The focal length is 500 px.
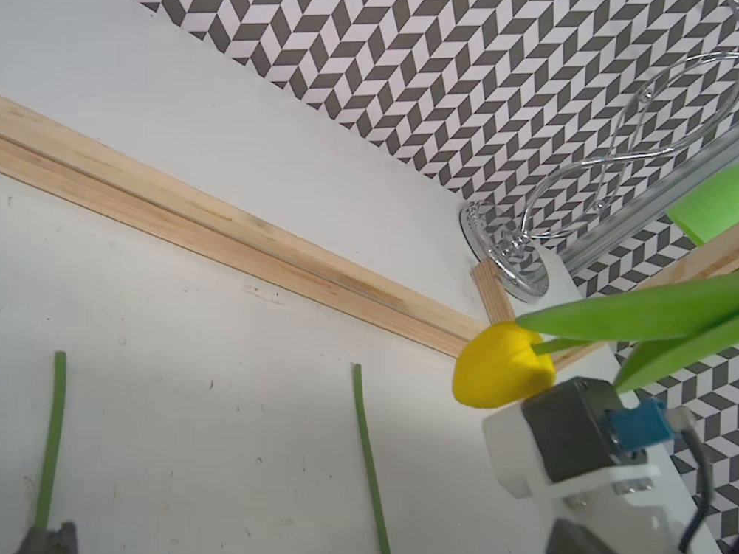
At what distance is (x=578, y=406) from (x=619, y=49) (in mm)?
555

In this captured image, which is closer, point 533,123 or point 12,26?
point 12,26

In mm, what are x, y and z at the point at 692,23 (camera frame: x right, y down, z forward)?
(352, -269, 618)

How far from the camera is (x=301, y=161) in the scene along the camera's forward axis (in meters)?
0.490

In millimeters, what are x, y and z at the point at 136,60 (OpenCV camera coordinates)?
(-205, -179, 402)

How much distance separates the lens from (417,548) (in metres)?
0.326

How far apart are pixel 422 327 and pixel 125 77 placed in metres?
0.317

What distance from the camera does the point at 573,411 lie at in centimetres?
20.0

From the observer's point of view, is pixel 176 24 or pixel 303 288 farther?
pixel 176 24

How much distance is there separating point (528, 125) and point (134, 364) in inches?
22.85

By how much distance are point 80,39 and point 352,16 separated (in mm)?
274

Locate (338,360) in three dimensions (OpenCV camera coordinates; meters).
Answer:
(-0.025, 0.058, 0.373)

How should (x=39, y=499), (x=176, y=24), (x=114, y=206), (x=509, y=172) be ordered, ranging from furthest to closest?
(x=509, y=172)
(x=176, y=24)
(x=114, y=206)
(x=39, y=499)

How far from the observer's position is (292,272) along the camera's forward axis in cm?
35.2

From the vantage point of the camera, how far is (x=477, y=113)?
2.117 feet

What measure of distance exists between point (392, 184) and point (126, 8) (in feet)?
1.091

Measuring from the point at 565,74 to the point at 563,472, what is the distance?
548 mm

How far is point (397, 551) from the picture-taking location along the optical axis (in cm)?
31.3

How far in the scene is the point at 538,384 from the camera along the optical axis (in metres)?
0.216

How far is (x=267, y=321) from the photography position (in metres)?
0.344

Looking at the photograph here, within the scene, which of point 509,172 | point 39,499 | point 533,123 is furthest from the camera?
point 509,172

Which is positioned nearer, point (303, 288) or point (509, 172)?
point (303, 288)

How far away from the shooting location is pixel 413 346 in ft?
1.493
